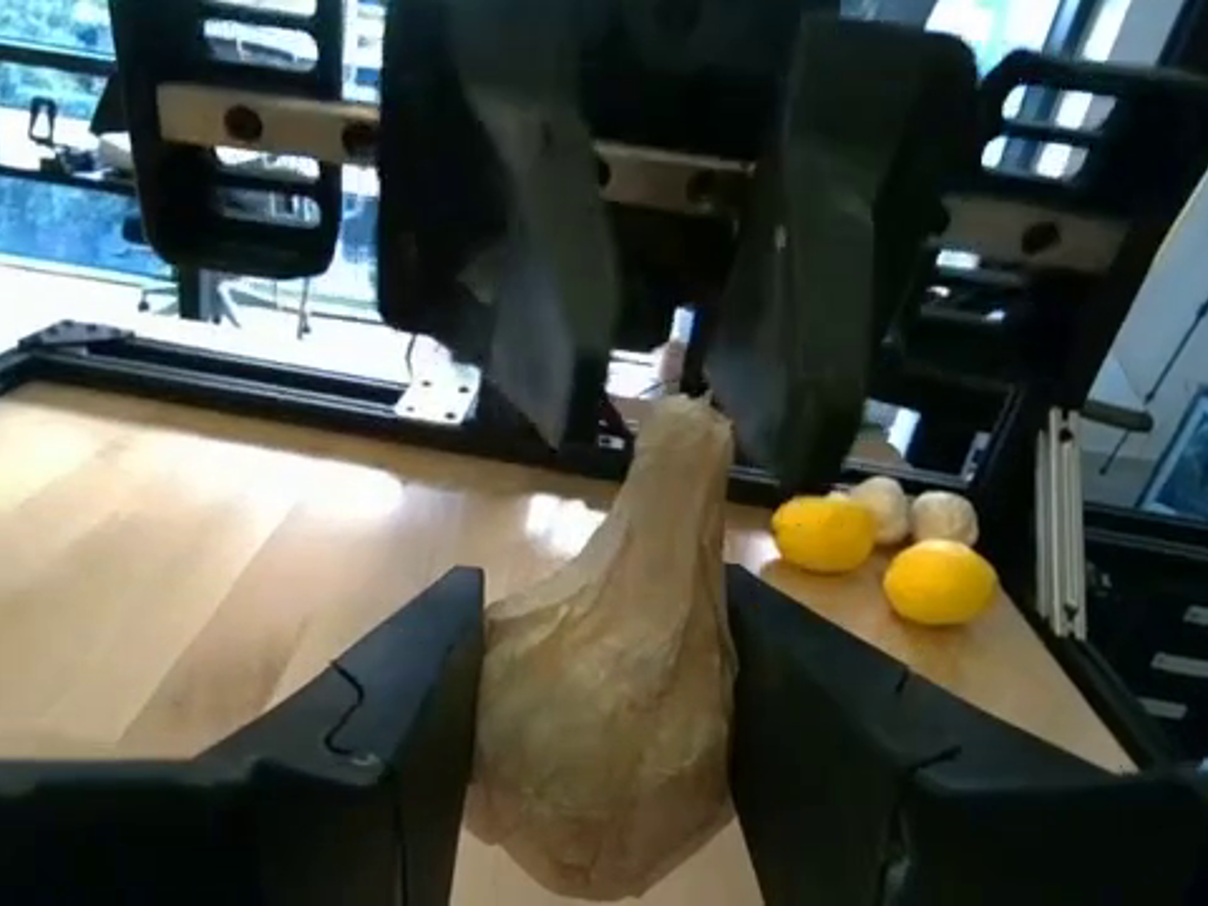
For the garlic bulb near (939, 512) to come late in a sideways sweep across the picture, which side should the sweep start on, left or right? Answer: left
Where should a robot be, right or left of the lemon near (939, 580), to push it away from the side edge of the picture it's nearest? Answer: right
